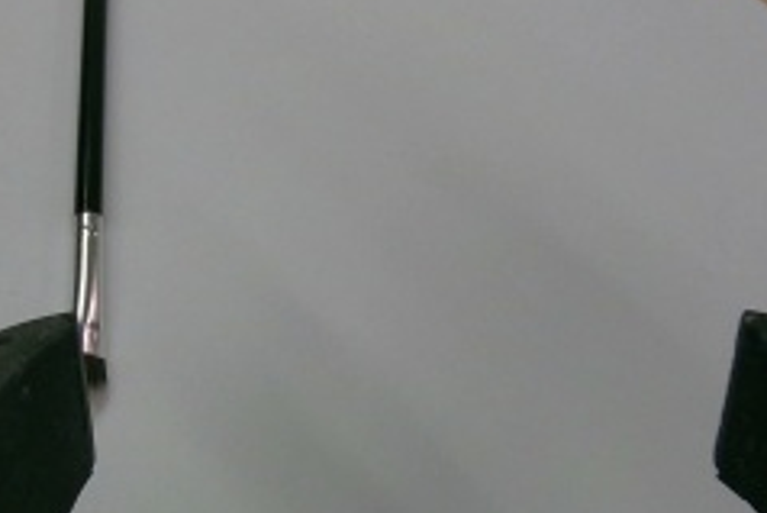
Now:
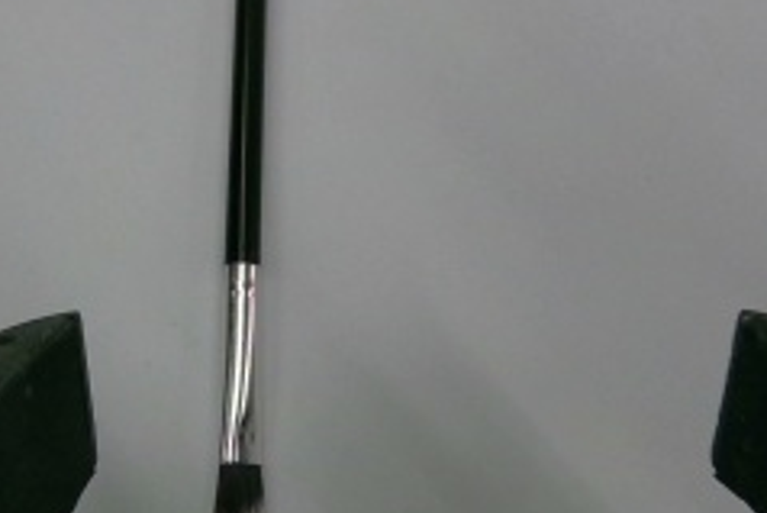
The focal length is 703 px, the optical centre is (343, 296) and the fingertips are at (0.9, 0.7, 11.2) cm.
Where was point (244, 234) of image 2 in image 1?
[88, 191]
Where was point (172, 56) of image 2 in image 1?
[29, 70]
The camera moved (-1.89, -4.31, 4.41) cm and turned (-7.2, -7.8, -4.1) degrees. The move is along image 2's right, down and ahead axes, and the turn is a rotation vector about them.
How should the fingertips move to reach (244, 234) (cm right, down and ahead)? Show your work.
Same point in image 1: (88, 191)
Lens distortion: small
Corrected for the turn = (88, 191) rotated by (7.2, 7.8, 4.1) degrees = (197, 90)
Parallax in y = 90 − 234 = -144 px
Pixels from centre = 90 − 296 = -206 px
Depth = (focal length × move down − pixels from centre × move ahead) / parallax = (703 × (-4.31) − (-206) × 4.41) / (-144) = (-3029.93 − (-908.46)) / (-144) = -2121.47 / (-144) = 14.7 cm
Right of the camera = (x − centre x) × depth / focal length = (244 − 343) × 14.7 / 703 = -2.1 cm
Down from the camera = (y − centre y) × depth / focal length = (234 − 296) × 14.7 / 703 = -1.3 cm
From the fingertips = (right, down, depth) − fingertips = (-2.1, -1.3, 14.7) − (0.9, 0.7, 11.2) = (-3.0, -2.0, 3.5) cm
Between the fingers? no
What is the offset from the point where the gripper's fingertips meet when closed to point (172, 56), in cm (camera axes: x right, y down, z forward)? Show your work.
Same point in image 1: (29, 70)
Lens distortion: small
Corrected for the turn = (29, 70) rotated by (7.2, 7.8, 4.1) degrees = (145, -37)
Parallax in y = -37 − 56 = -93 px
Pixels from centre = -37 − 296 = -333 px
Depth = (focal length × move down − pixels from centre × move ahead) / parallax = (703 × (-4.31) − (-333) × 4.41) / (-93) = (-3029.93 − (-1468.53)) / (-93) = -1561.4 / (-93) = 16.8 cm
Right of the camera = (x − centre x) × depth / focal length = (172 − 343) × 16.8 / 703 = -4.1 cm
Down from the camera = (y − centre y) × depth / focal length = (56 − 296) × 16.8 / 703 = -5.7 cm
From the fingertips = (right, down, depth) − fingertips = (-4.1, -5.7, 16.8) − (0.9, 0.7, 11.2) = (-5.0, -6.4, 5.6) cm
Between the fingers? no
